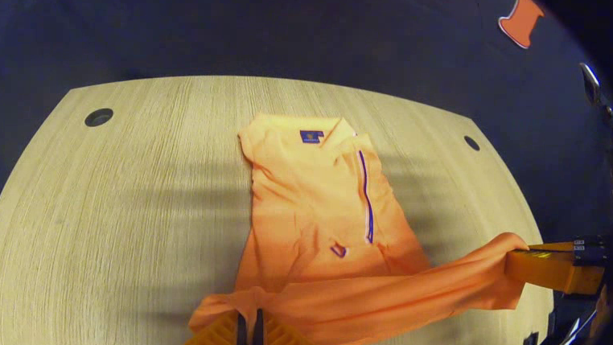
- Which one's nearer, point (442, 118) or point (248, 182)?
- point (248, 182)
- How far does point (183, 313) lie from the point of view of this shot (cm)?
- 20.1cm
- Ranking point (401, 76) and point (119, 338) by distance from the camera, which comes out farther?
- point (401, 76)
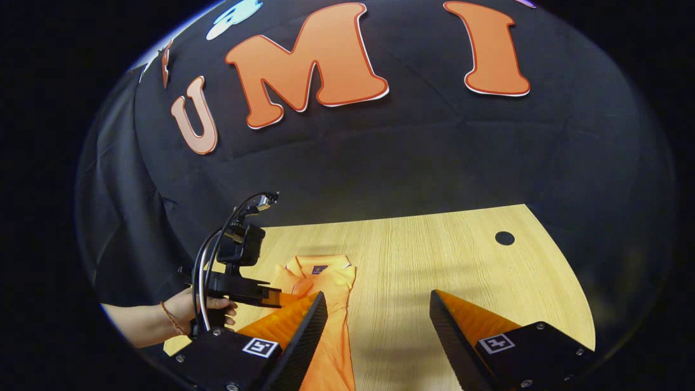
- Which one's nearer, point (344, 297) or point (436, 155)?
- point (344, 297)
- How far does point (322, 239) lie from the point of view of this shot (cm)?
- 59.5cm
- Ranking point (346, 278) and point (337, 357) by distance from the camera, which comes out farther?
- point (346, 278)
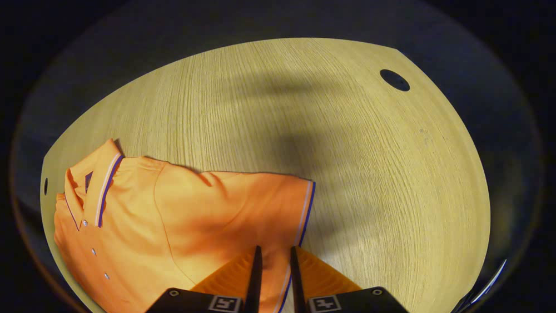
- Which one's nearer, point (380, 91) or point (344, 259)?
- point (344, 259)
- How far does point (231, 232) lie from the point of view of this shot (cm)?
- 13.1cm
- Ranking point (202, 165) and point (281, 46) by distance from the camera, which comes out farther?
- point (281, 46)
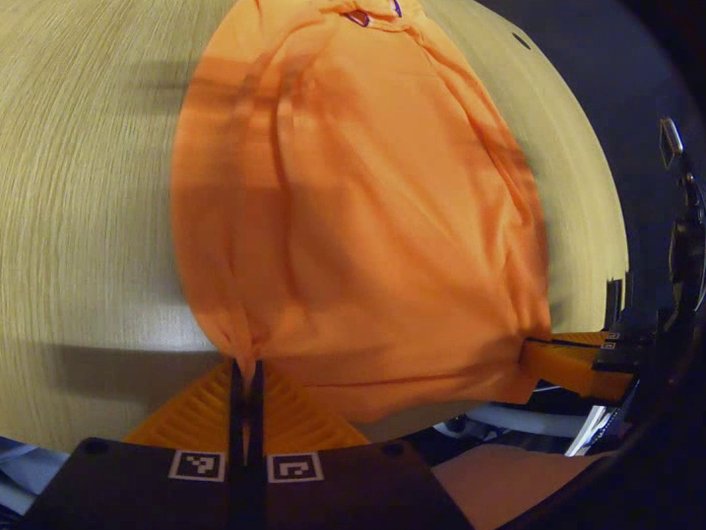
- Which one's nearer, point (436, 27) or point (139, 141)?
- point (139, 141)
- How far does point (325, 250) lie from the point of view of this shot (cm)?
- 16.5cm
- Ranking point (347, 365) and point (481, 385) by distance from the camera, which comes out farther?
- point (481, 385)
